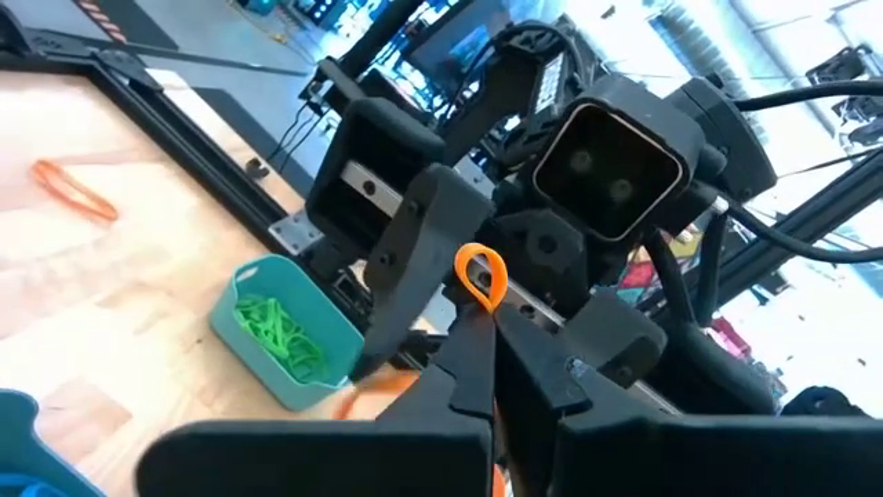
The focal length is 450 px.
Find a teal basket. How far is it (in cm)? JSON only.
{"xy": [271, 278], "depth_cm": 48.5}
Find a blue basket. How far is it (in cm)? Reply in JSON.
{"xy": [29, 460], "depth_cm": 24.2}
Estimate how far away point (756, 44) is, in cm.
376.7
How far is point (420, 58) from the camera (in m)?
0.831
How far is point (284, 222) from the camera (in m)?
0.606
